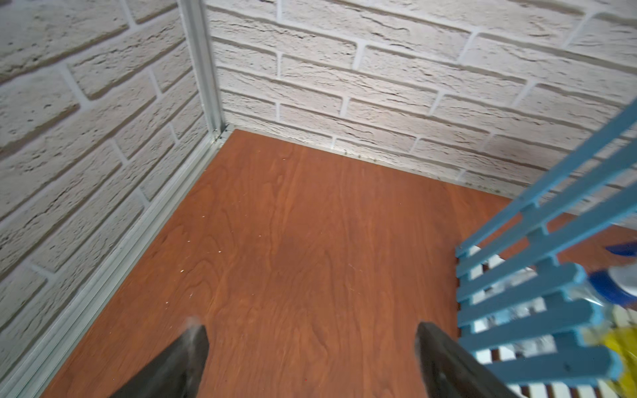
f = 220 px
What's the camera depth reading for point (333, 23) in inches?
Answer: 15.1
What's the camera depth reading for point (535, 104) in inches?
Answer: 16.2
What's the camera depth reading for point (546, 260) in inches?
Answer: 9.4
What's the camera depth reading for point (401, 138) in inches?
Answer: 20.0
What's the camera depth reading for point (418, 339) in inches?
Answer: 3.9
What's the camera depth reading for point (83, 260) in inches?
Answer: 12.5
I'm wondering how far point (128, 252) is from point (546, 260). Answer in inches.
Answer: 21.7
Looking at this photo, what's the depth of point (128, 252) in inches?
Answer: 13.8
